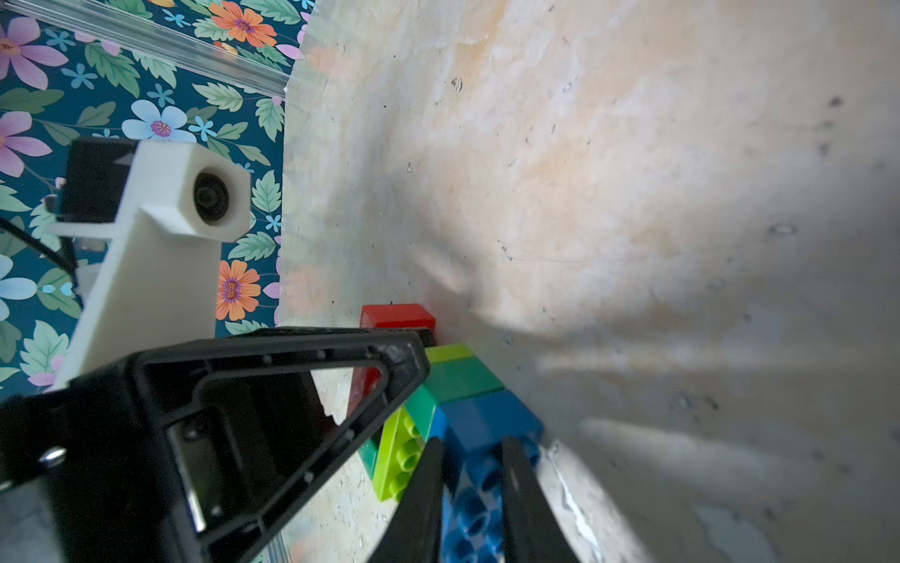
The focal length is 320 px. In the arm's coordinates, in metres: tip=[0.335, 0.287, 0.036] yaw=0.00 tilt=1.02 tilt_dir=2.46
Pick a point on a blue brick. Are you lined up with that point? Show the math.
Blue brick: pixel (480, 419)
Spot straight below the gripper: (525, 433)
Error right in the picture ≈ 0.001 m
Error up in the picture ≈ 0.009 m
Picture right, in the arm's axes = (cos(yaw), sin(yaw)) = (cos(0.00), sin(0.00)) = (1.000, 0.000)
Picture up, in the arm's axes = (-sin(yaw), cos(yaw)) = (0.000, 1.000)
Move = error right × picture right + error up × picture up = 0.001 × (1.000, 0.000) + 0.009 × (0.000, 1.000) = (0.001, 0.009) m
New position = tip + move = (0.335, 0.287) + (0.001, 0.009) = (0.336, 0.296) m
Length of the move = √(0.001² + 0.009²) = 0.009 m
Lined up (within 0.02 m)? 0.009 < 0.02, so yes
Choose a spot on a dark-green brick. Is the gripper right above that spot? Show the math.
Dark-green brick: pixel (462, 377)
Spot straight below the gripper: (525, 433)
Error right in the picture ≈ -0.017 m
Error up in the picture ≈ 0.017 m
Picture right, in the arm's axes = (cos(yaw), sin(yaw)) = (cos(0.00), sin(0.00)) = (1.000, 0.000)
Picture up, in the arm's axes = (-sin(yaw), cos(yaw)) = (0.000, 1.000)
Move = error right × picture right + error up × picture up = -0.017 × (1.000, 0.000) + 0.017 × (0.000, 1.000) = (-0.017, 0.017) m
New position = tip + move = (0.335, 0.287) + (-0.017, 0.017) = (0.318, 0.304) m
Length of the move = √((-0.017)² + 0.017²) = 0.024 m
Lined up (within 0.02 m)? 0.024 ≥ 0.02, so no
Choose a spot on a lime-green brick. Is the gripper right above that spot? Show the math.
Lime-green brick: pixel (401, 459)
Spot straight below the gripper: (525, 433)
Error right in the picture ≈ -0.034 m
Error up in the picture ≈ -0.012 m
Picture right, in the arm's axes = (cos(yaw), sin(yaw)) = (cos(0.00), sin(0.00)) = (1.000, 0.000)
Picture up, in the arm's axes = (-sin(yaw), cos(yaw)) = (0.000, 1.000)
Move = error right × picture right + error up × picture up = -0.034 × (1.000, 0.000) + (-0.012) × (0.000, 1.000) = (-0.034, -0.012) m
New position = tip + move = (0.335, 0.287) + (-0.034, -0.012) = (0.301, 0.275) m
Length of the move = √((-0.034)² + (-0.012)²) = 0.036 m
Lined up (within 0.02 m)? 0.036 ≥ 0.02, so no
